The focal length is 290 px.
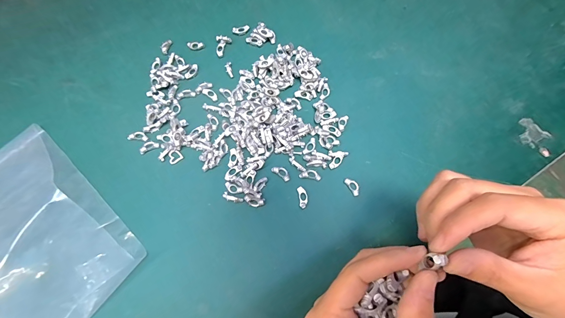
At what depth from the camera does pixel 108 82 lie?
347mm

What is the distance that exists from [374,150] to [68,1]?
43.4 cm

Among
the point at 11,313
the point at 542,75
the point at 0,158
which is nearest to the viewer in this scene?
the point at 11,313

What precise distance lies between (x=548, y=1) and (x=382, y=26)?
0.747 feet

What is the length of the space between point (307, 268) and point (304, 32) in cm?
28.0

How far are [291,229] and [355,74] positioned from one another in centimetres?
19.9

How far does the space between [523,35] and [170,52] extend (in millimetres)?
443

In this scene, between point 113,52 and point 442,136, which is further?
point 113,52

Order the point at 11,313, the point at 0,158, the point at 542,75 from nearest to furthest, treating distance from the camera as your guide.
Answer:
1. the point at 11,313
2. the point at 0,158
3. the point at 542,75

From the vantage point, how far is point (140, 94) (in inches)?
13.28

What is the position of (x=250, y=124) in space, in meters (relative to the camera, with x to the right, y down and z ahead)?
(-0.034, -0.037, 0.313)

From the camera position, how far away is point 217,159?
310mm

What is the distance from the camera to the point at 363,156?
313 millimetres

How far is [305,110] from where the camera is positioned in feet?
1.092

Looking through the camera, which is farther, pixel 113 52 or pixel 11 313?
pixel 113 52

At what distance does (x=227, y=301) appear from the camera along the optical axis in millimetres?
272

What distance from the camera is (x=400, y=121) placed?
1.084 ft

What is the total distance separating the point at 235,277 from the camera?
0.916ft

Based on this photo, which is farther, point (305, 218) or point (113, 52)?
point (113, 52)

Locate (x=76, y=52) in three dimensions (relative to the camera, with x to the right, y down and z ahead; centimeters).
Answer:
(-25.5, -13.2, 36.1)

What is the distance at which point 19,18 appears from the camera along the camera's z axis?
14.79 inches

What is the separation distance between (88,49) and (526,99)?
0.527m

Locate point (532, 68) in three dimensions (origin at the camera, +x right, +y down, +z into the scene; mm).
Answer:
(301, -109, 351)
